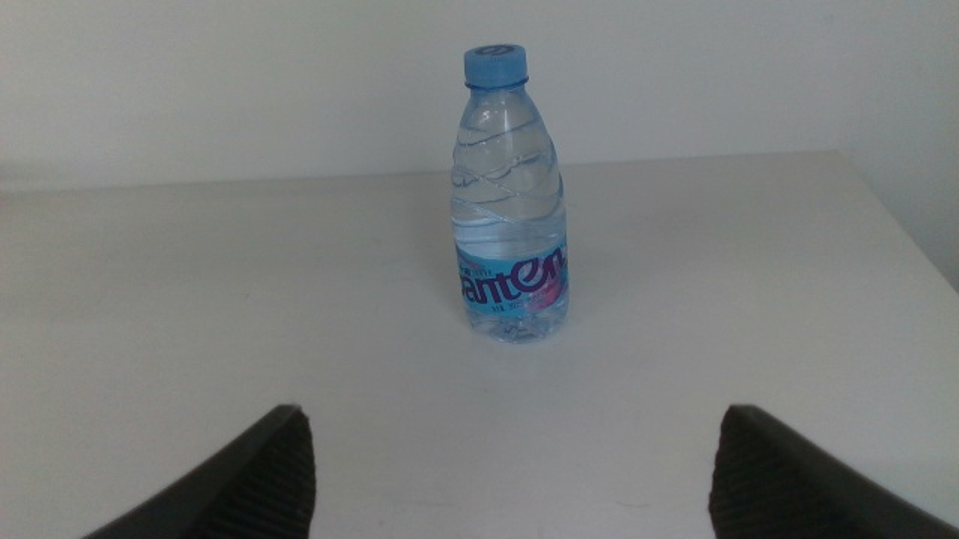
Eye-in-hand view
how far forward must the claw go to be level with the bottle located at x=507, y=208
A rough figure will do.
0.25 m
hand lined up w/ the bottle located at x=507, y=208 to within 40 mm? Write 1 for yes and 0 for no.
1
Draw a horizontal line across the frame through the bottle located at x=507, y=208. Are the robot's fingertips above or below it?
below
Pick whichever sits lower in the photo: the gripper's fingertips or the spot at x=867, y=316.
the gripper's fingertips
